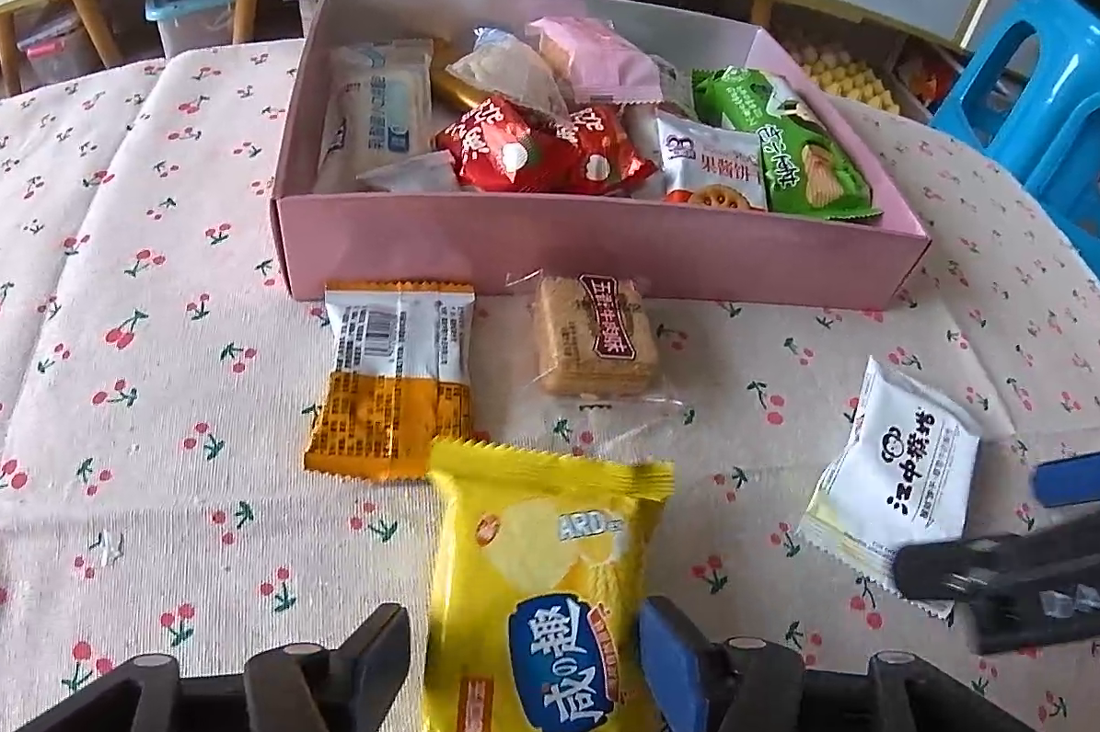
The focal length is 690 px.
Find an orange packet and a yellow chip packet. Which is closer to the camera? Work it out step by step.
Orange packet: at (394, 380), depth ≈ 19.9 cm
Yellow chip packet: at (541, 623), depth ≈ 15.3 cm
Compare the depths: 15.3 < 19.9
Answer: yellow chip packet
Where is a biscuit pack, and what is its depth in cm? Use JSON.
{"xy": [596, 337], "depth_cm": 20.9}
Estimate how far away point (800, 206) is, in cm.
26.1
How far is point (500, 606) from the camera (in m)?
0.155
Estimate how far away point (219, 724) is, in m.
0.088
